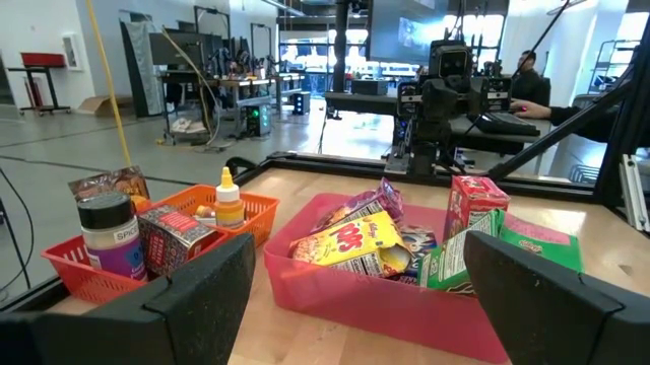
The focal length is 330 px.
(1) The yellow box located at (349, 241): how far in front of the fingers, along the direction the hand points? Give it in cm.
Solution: 20.0cm
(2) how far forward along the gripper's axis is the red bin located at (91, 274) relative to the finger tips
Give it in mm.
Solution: 165mm
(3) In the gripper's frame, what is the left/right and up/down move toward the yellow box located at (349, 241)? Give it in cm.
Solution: right: 1.2cm; down: 11.3cm
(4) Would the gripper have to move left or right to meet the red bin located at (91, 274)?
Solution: left
